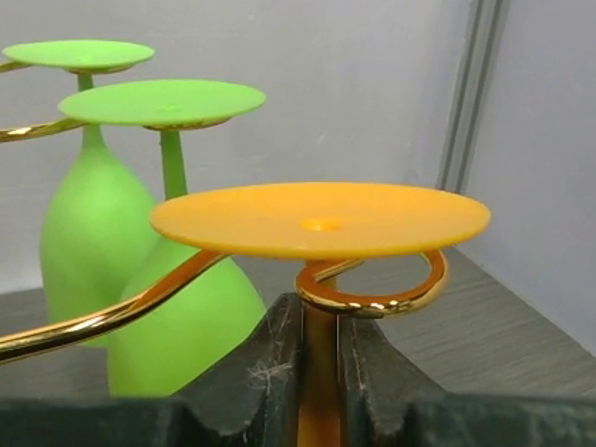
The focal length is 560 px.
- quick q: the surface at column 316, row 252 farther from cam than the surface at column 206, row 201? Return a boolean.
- false
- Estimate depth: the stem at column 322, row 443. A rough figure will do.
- 11 cm
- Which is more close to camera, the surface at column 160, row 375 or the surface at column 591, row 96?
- the surface at column 160, row 375
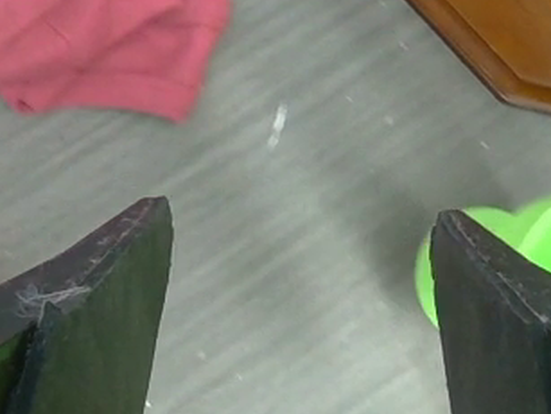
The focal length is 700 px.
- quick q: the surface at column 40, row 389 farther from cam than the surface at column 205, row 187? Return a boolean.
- false
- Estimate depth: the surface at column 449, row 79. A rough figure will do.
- 38 cm
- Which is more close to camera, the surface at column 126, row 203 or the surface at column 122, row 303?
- the surface at column 122, row 303
